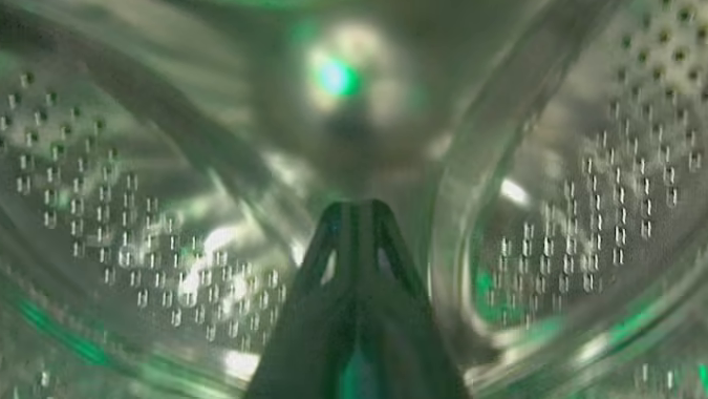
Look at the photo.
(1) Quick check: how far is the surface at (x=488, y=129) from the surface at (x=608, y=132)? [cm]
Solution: ~7.7 cm.
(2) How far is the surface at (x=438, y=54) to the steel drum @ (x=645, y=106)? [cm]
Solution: ~12.7 cm.
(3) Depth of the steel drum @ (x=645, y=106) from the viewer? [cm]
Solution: ~28.5 cm.
